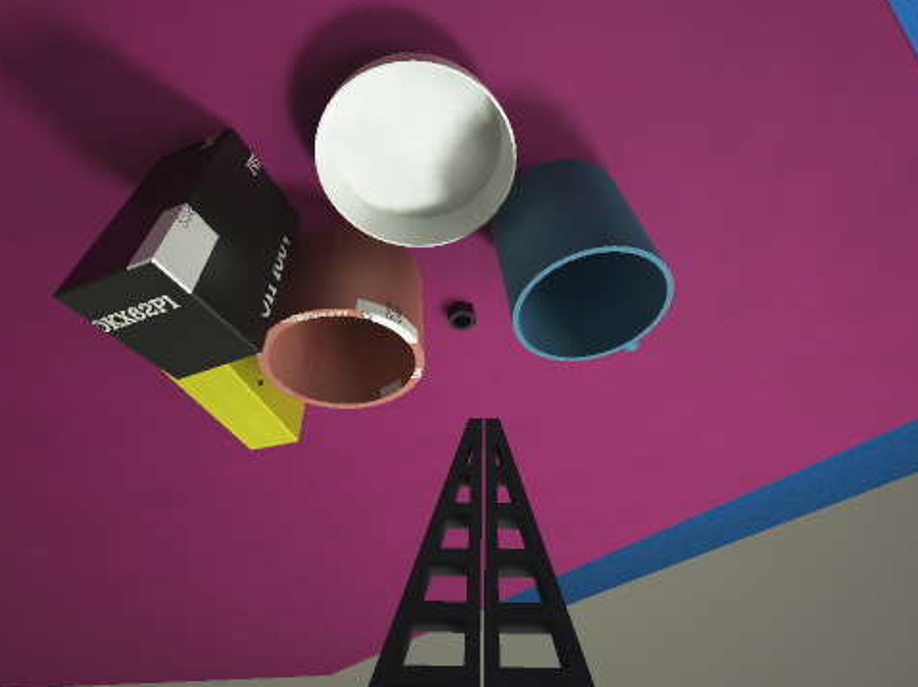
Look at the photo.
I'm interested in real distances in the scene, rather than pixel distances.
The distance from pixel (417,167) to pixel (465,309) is 11 centimeters.
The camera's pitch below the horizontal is 40 degrees.
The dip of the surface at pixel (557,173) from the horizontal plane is 90 degrees.
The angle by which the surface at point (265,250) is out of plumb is 0 degrees.
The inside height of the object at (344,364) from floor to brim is 6 centimeters.
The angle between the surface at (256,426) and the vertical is 90 degrees.
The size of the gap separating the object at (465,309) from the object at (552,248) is 5 centimeters.
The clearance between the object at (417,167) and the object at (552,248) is 1 centimeter.
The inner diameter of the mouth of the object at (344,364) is 8 centimeters.
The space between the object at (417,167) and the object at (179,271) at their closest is 3 centimeters.
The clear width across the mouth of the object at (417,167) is 9 centimeters.
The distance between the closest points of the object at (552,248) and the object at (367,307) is 5 centimeters.
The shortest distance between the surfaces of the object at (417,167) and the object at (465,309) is 7 centimeters.
